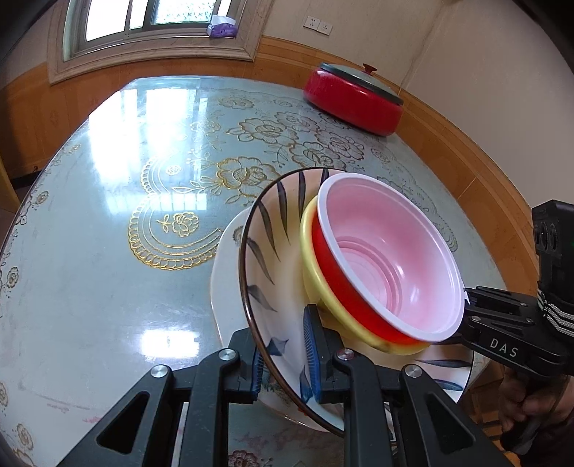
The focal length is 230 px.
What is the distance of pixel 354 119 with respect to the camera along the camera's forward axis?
21.95 inches

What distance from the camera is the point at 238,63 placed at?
1.02 metres

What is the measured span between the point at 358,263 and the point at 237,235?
0.09 metres

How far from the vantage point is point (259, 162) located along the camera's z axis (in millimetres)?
318

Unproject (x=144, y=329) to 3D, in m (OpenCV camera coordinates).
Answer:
(-0.112, 0.073, 0.138)

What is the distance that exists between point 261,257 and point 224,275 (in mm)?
38

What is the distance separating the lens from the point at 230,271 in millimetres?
137

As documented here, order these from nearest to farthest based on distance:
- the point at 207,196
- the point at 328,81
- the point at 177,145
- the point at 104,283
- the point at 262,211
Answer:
1. the point at 262,211
2. the point at 104,283
3. the point at 207,196
4. the point at 177,145
5. the point at 328,81

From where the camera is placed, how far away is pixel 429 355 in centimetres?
11.6

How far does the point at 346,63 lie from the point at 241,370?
165.9 cm

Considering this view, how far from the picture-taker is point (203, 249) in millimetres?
201

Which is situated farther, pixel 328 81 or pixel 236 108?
pixel 328 81

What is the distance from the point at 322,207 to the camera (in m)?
0.11

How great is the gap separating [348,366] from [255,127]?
0.42 metres

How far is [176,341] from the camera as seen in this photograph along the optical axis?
142 mm

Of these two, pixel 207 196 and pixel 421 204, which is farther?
pixel 421 204

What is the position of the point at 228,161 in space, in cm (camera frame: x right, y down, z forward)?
(-8.1, -10.3, 30.0)

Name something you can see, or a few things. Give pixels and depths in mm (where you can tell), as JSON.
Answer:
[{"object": "tissue box", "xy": [221, 27]}, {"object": "leaf-pattern plate", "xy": [272, 260], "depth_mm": 116}, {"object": "red cooker", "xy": [354, 97], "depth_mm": 515}, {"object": "window sill", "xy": [152, 51]}, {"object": "yellow bowl", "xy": [316, 278], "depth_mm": 98}, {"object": "table", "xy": [104, 215], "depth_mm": 186}]
